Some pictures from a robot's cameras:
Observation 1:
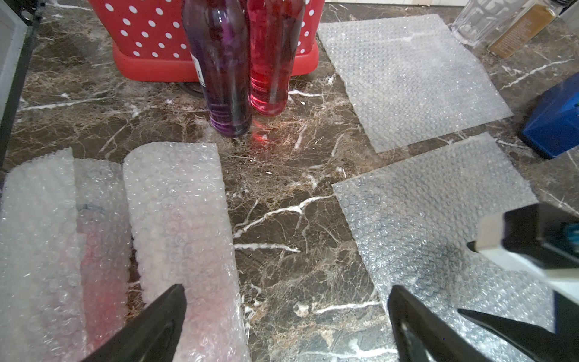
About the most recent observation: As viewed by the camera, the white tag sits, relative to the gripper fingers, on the left.
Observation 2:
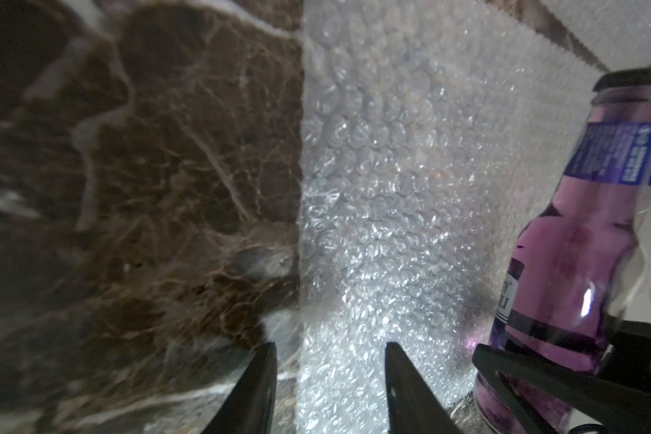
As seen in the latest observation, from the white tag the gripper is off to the left.
